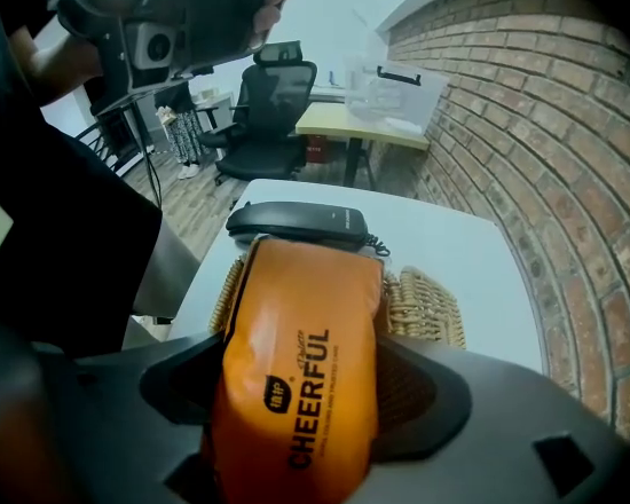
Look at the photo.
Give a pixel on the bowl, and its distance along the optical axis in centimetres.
I can't answer that: there isn't a bowl in the photo.
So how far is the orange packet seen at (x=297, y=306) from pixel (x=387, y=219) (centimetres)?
roughly 25.2 cm
